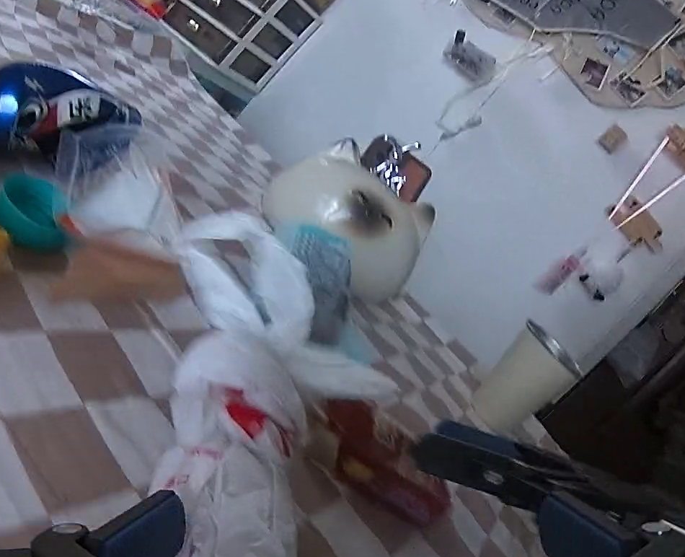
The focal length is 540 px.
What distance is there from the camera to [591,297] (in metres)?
1.096

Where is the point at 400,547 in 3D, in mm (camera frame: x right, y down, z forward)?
(29, 136, 249)

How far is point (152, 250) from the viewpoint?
0.832 feet

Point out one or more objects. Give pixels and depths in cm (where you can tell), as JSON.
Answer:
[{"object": "white plastic bag", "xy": [234, 472]}, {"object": "cream cup", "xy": [523, 386], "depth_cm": 50.4}, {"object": "red snack packet", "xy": [386, 472], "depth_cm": 26.3}, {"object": "teal cap", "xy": [29, 209]}, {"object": "blue can", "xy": [47, 112], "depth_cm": 25.8}]

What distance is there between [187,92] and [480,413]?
0.629 meters

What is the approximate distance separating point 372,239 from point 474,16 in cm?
102.7

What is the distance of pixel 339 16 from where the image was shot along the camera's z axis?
4.686ft

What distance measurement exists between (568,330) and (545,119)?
49.7cm

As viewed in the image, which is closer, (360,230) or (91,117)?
(91,117)

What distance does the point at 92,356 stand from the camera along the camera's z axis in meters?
0.212

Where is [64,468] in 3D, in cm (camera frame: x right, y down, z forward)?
(-9.4, 6.0, 15.5)

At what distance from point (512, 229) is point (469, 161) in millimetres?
196

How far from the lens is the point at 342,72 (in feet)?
4.627

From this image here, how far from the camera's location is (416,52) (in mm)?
1320

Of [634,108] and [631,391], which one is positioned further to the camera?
[631,391]

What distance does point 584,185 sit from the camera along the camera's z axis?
1124 millimetres

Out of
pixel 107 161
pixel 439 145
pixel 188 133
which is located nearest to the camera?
pixel 107 161

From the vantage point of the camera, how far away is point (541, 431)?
0.594m
